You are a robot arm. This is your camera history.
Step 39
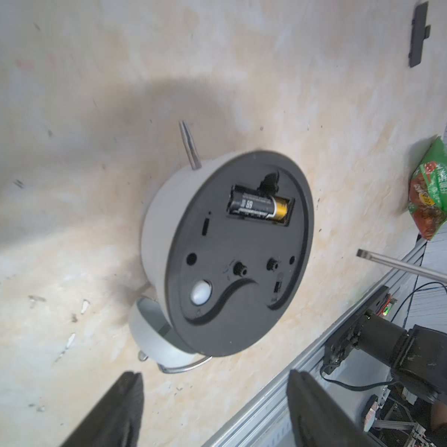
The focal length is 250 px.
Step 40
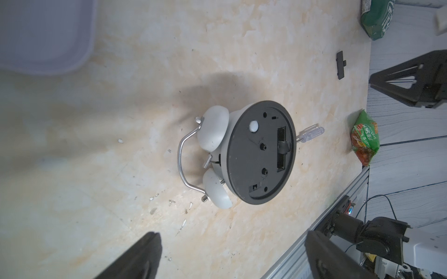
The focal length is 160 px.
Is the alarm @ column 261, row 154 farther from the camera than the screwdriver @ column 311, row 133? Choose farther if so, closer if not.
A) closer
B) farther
A
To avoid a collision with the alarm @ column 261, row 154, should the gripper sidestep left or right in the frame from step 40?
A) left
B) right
A
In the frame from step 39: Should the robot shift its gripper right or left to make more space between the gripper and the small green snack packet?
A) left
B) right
A
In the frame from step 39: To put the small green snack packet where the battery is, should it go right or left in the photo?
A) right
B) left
B
